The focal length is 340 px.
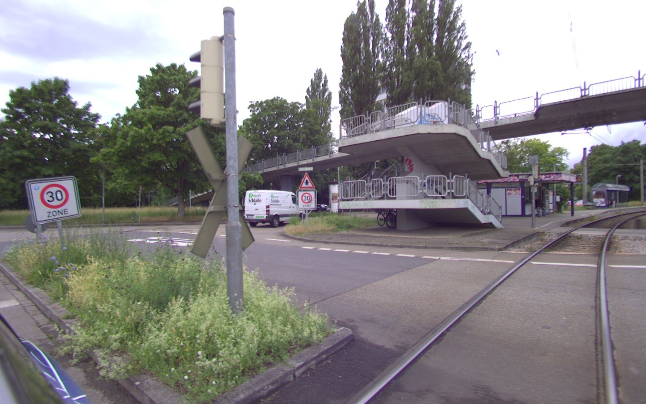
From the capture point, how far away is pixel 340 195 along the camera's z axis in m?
16.9

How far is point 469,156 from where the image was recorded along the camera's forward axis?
15128 millimetres

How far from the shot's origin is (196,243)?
13.5 m

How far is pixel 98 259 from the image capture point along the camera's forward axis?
6629 mm

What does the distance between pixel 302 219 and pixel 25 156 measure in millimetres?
23178

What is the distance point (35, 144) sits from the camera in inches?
1029

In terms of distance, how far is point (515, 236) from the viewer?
507 inches

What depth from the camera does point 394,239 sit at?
1306 centimetres

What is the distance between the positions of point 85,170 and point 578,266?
124 feet

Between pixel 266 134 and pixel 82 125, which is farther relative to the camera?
pixel 266 134

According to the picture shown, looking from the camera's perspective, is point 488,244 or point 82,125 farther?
point 82,125

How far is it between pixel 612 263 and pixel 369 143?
9136 mm

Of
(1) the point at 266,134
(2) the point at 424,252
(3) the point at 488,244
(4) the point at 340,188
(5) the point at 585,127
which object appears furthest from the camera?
(1) the point at 266,134

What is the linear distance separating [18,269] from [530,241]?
624 inches

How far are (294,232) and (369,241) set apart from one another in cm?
426

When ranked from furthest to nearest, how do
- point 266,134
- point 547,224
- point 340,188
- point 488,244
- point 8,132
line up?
point 266,134
point 8,132
point 547,224
point 340,188
point 488,244

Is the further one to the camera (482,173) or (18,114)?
(18,114)

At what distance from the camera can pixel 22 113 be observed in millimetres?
28270

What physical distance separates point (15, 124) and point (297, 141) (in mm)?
29140

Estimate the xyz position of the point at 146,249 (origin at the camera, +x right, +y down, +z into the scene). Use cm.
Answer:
(-606, 167, 1182)

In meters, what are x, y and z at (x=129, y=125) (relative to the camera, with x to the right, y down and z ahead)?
(-14.97, -5.81, 26.59)

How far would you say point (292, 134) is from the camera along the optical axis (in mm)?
41595

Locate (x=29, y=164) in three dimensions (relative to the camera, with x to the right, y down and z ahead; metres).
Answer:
(-22.61, -2.81, 26.32)
